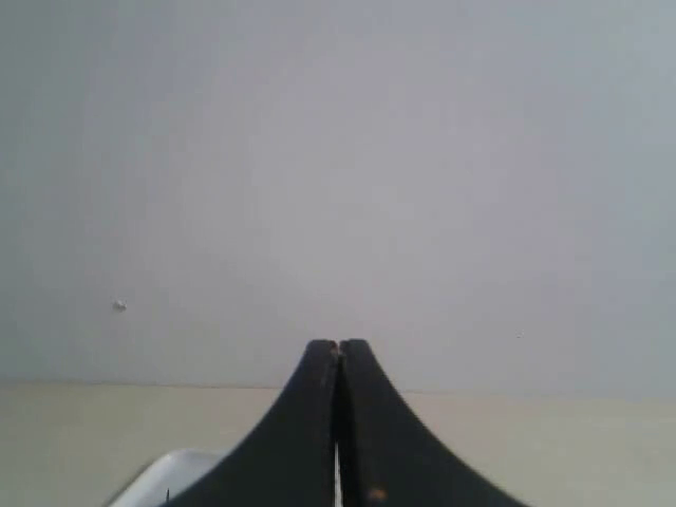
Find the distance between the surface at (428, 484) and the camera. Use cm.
6.5 centimeters.
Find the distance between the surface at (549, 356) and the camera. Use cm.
63.6 centimeters.
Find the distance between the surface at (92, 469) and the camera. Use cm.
56.1 centimeters.
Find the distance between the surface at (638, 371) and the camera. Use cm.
62.3 centimeters.
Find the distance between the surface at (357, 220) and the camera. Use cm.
63.4 centimeters.
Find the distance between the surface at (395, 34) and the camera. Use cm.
56.8 centimeters.
